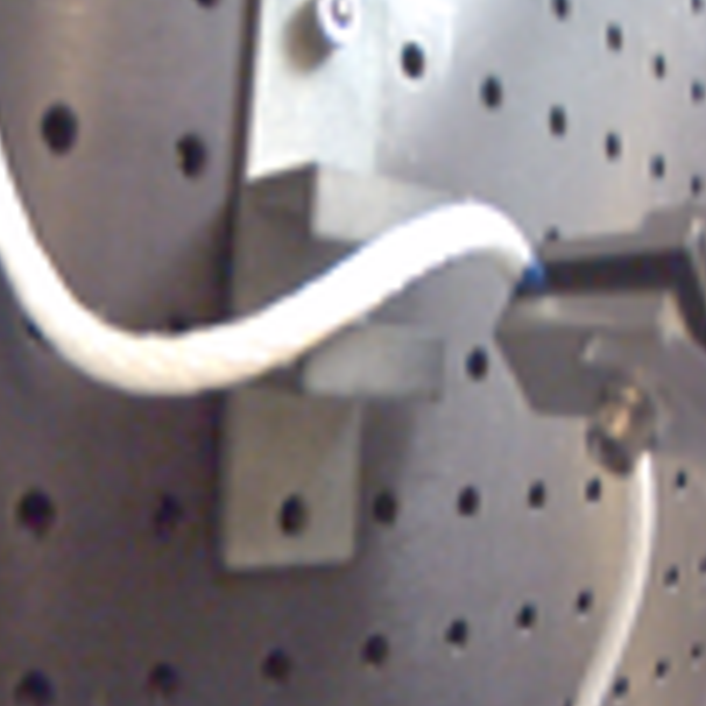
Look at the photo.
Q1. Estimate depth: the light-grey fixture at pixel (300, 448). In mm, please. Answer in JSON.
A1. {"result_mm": 144}

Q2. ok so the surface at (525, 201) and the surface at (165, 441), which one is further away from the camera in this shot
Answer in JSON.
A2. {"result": "surface at (525, 201)"}

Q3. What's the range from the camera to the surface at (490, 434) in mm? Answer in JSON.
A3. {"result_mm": 178}

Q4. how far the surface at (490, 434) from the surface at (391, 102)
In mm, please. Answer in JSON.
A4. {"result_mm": 65}

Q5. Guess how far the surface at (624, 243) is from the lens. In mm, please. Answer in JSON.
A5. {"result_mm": 122}

